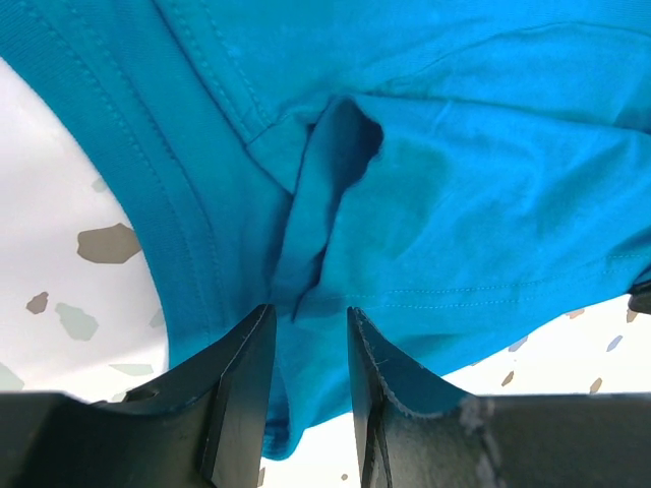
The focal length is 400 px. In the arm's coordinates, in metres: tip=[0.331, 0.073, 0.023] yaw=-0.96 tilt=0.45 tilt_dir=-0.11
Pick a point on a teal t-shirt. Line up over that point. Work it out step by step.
Teal t-shirt: at (430, 165)
Spot straight below the gripper: (307, 307)
Gap right in the image ≈ 0.039 m
Gap up in the image ≈ 0.056 m
Image right, in the arm's axes = (cos(yaw), sin(yaw)) = (cos(-0.96), sin(-0.96)) = (0.574, -0.819)
Image up, in the arm's axes = (-sin(yaw), cos(yaw)) = (0.819, 0.574)
Move = gap right × image right + gap up × image up = 0.039 × (0.574, -0.819) + 0.056 × (0.819, 0.574) = (0.068, 0.000) m
Goal = tip + move = (0.331, 0.073) + (0.068, 0.000) = (0.399, 0.073) m
Length of the move = √(0.068² + 0.000²) = 0.068 m
Lined up to begin with (within 0.02 m)? 0.068 ≥ 0.02, so no
